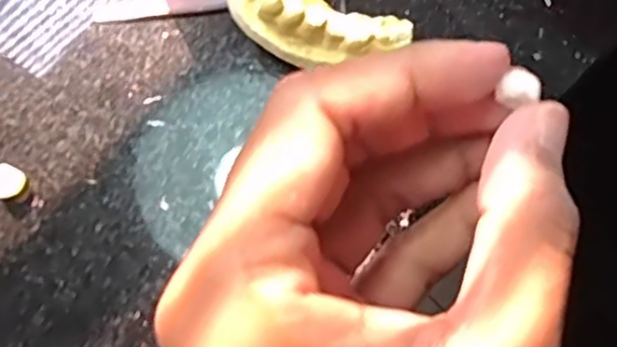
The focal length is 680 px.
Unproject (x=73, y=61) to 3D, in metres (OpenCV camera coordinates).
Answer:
(-0.078, -0.038, 0.235)

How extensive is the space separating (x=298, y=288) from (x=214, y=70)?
12.7cm

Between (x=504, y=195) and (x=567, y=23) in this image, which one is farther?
(x=567, y=23)

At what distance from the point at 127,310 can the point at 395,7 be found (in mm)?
130

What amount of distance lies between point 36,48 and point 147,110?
0.148 feet

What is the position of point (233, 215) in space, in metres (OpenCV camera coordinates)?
(-0.013, 0.007, 0.123)

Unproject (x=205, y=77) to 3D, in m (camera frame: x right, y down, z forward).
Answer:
(-0.034, -0.032, 0.230)

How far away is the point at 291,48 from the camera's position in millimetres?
212

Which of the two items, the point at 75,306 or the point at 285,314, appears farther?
the point at 75,306

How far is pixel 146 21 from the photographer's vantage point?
23.4 centimetres

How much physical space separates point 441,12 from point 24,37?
5.58 inches

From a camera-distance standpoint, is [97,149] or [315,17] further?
[97,149]

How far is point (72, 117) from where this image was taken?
231 mm

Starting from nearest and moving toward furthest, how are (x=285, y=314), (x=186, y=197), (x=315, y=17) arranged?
(x=285, y=314) < (x=315, y=17) < (x=186, y=197)

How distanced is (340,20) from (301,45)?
15 mm

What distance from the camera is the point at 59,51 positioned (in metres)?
0.236

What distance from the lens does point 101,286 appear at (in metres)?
0.221

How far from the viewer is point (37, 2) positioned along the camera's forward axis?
0.789 ft

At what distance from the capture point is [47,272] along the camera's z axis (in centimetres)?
22.2

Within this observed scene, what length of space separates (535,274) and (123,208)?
0.143 metres

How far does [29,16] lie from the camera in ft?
0.788

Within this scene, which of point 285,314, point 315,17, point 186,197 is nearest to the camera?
point 285,314

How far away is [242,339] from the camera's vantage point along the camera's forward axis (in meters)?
0.115
